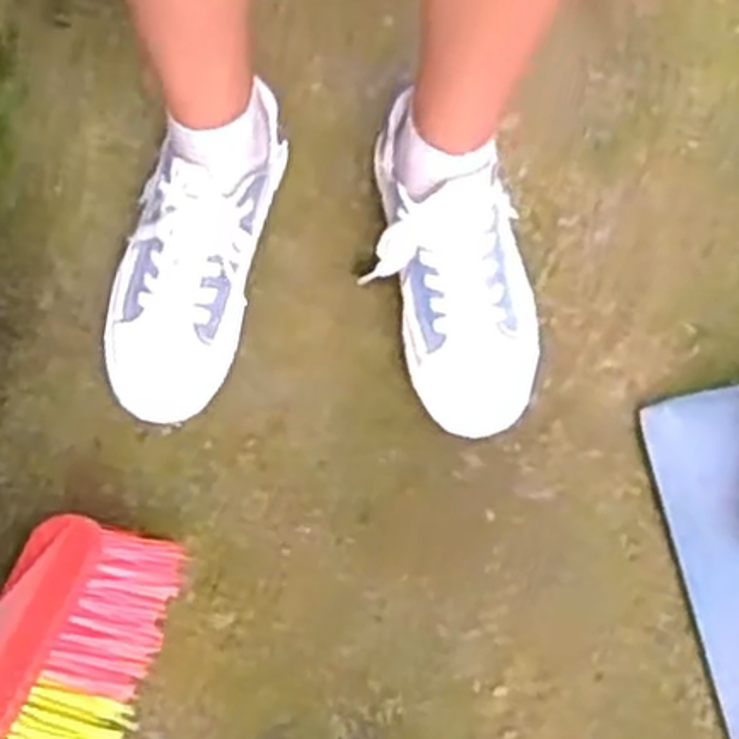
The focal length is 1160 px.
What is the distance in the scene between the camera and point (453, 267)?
2.671 ft

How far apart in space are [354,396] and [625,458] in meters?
0.199

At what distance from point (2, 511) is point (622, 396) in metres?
0.450

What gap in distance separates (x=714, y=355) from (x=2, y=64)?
59.3cm

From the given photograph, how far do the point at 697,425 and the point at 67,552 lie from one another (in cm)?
44.5

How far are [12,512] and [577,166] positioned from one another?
508 mm

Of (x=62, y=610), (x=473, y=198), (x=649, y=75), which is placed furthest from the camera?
(x=649, y=75)

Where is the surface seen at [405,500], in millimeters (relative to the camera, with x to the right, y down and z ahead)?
(25, 93, 817)

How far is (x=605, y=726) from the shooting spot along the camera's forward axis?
2.482ft

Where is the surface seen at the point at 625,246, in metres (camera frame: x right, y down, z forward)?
(0.194, -0.092, 0.902)

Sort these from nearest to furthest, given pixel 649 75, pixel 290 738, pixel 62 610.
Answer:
pixel 62 610
pixel 290 738
pixel 649 75

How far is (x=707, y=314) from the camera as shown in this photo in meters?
0.886

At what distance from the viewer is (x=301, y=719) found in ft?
2.472

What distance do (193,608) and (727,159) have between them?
1.768 feet

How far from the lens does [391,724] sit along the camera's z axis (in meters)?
0.755

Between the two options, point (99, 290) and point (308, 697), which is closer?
point (308, 697)

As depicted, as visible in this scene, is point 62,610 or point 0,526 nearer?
point 62,610

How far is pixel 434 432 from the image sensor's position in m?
0.839

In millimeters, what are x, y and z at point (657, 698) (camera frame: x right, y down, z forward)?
(191, 218, 763)

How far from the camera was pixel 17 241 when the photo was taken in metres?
0.872

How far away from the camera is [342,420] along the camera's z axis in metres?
0.841

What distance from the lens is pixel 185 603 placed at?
0.774 meters
